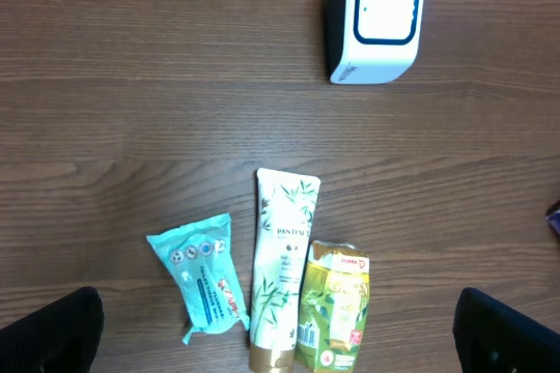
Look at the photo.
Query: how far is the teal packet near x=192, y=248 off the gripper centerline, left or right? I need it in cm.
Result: Left 8.2 cm.
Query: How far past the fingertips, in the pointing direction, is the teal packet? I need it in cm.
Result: Around 20.9 cm.
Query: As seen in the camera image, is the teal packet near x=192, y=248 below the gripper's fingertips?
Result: No.
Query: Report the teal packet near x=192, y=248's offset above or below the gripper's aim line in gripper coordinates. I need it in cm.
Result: Down 13.4 cm.
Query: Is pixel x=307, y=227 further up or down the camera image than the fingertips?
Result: Up.
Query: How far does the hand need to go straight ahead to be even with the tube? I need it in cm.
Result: Around 26.4 cm.
